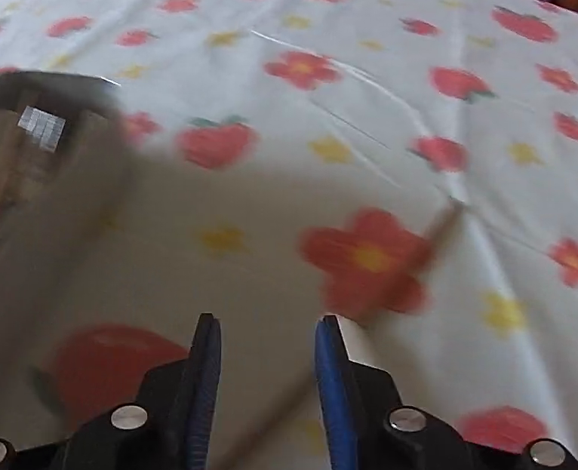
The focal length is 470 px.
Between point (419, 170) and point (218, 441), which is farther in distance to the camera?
point (419, 170)

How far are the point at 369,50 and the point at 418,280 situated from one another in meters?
0.227

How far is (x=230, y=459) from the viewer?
0.550 ft

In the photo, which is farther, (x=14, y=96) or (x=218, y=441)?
(x=14, y=96)

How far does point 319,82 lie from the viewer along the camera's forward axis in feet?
1.081

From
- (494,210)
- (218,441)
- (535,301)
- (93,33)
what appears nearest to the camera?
(218,441)

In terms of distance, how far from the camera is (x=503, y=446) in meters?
0.169

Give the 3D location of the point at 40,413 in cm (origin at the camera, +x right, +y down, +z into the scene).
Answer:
(-10.8, 8.0, 17.2)

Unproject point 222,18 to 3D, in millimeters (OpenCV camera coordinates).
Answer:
(-61, -205, 403)

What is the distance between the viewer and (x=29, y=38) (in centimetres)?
39.7

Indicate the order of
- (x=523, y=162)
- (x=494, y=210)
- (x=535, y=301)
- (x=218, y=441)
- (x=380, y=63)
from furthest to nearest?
(x=380, y=63) → (x=523, y=162) → (x=494, y=210) → (x=535, y=301) → (x=218, y=441)

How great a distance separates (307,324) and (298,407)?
0.130ft

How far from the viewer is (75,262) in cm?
22.2

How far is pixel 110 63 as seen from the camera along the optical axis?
1.153 ft

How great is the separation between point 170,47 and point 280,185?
193 millimetres

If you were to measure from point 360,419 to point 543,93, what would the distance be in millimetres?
360

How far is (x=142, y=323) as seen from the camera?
0.672 feet

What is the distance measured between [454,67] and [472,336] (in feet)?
0.803

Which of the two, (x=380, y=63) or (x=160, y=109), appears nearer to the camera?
(x=160, y=109)

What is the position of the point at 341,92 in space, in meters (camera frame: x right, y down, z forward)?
(0.038, -0.102, 0.322)

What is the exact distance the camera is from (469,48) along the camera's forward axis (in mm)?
378

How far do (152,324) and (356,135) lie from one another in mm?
172

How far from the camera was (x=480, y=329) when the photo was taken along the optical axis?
0.205m
